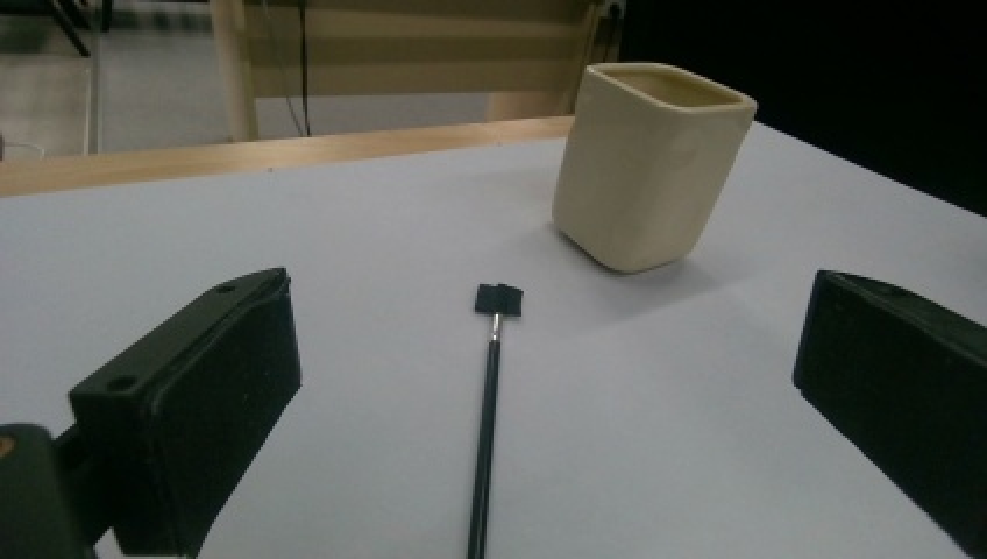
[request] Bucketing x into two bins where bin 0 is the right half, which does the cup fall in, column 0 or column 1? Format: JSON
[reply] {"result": "column 0"}
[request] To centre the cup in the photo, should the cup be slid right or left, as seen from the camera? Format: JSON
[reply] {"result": "left"}
